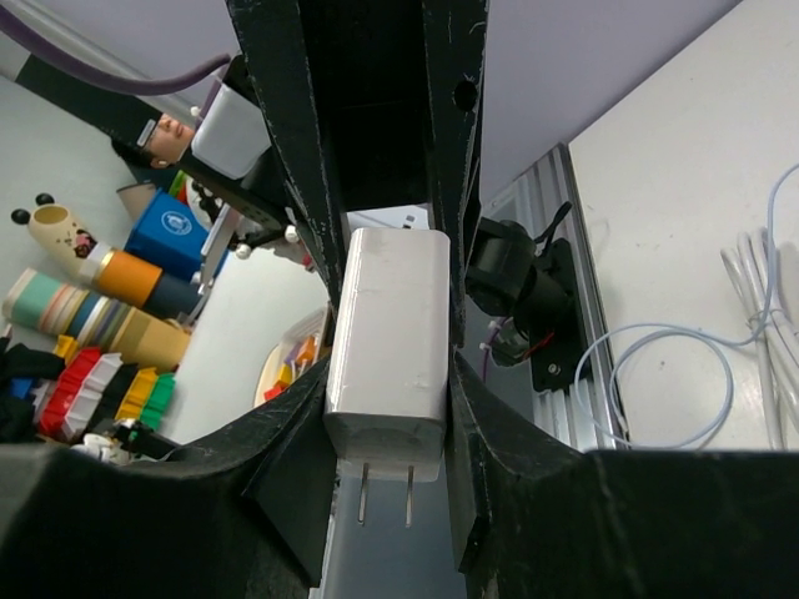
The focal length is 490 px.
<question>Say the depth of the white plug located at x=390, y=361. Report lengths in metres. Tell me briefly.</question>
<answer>About 0.114m.</answer>
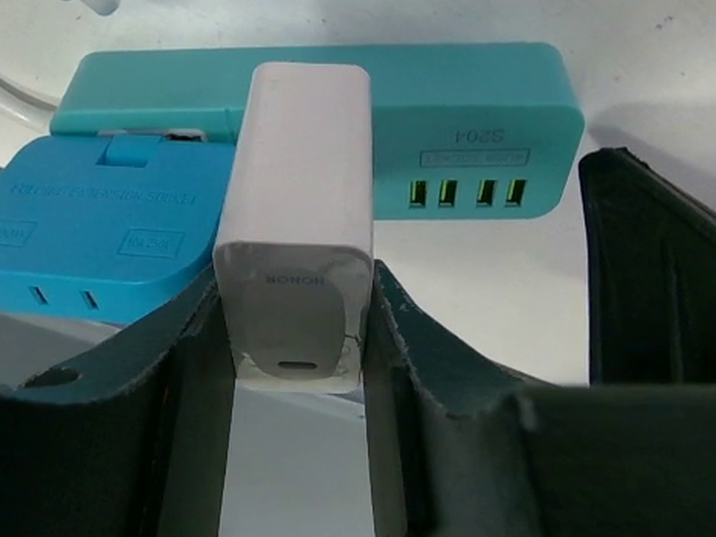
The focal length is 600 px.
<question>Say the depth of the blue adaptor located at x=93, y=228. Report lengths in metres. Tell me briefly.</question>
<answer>About 0.143m.</answer>
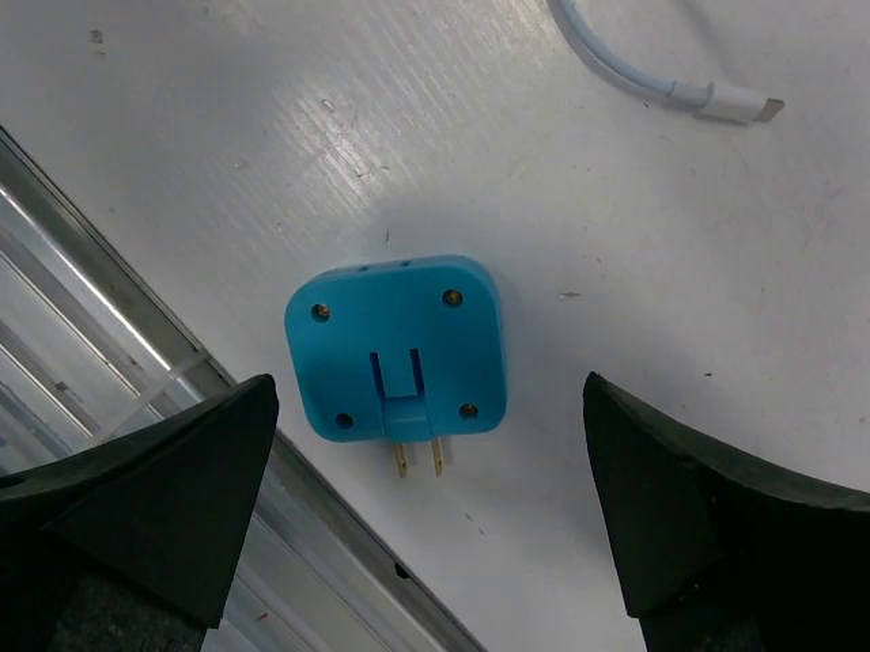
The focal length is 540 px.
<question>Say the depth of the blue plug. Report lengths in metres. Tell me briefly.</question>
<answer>About 0.158m.</answer>
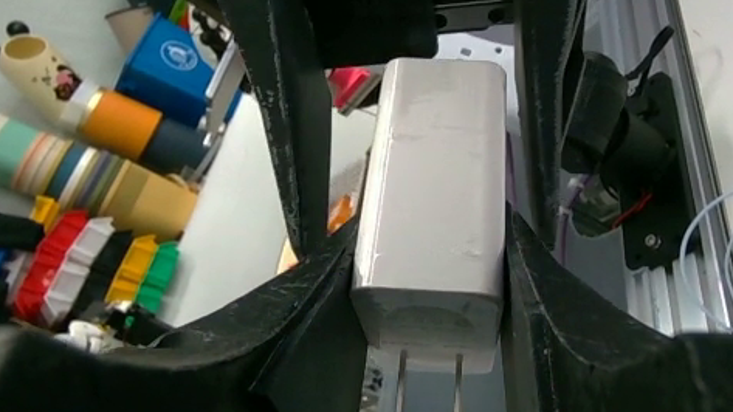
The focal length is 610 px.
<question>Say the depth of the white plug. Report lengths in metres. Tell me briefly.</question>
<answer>About 0.112m.</answer>
